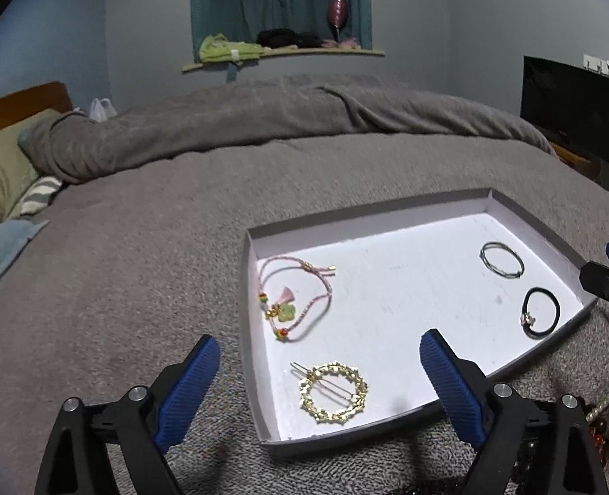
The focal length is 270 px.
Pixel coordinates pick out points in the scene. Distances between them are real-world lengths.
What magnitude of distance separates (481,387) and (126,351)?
0.239 metres

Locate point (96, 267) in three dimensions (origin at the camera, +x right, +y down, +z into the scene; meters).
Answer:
(-0.272, 0.021, 0.277)

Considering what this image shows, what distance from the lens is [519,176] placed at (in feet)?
1.291

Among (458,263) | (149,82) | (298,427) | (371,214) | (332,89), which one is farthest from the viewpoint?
(149,82)

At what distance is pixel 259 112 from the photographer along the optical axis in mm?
616

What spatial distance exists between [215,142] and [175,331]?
54.5 centimetres

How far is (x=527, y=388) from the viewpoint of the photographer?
0.373 feet

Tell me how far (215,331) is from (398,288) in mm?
150

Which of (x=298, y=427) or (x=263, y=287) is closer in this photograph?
(x=298, y=427)

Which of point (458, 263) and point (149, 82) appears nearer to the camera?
point (458, 263)

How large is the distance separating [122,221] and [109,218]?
0.054 meters

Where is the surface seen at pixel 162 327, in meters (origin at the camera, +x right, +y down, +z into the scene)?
(-0.120, 0.065, 0.198)

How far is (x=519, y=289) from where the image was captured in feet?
0.599

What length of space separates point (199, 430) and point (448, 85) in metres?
2.796

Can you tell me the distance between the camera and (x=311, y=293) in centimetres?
21.7

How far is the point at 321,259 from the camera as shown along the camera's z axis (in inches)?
9.80

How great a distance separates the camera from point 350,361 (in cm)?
16.3

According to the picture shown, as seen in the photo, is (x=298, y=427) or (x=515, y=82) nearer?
(x=298, y=427)

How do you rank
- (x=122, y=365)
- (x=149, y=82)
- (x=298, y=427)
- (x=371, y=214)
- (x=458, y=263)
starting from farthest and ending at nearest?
(x=149, y=82)
(x=371, y=214)
(x=458, y=263)
(x=122, y=365)
(x=298, y=427)

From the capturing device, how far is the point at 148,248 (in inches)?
11.62

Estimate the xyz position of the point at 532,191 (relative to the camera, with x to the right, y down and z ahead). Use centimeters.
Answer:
(39.3, -10.6, 34.1)

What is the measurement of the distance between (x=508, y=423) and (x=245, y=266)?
19.8 centimetres

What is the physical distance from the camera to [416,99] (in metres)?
0.626
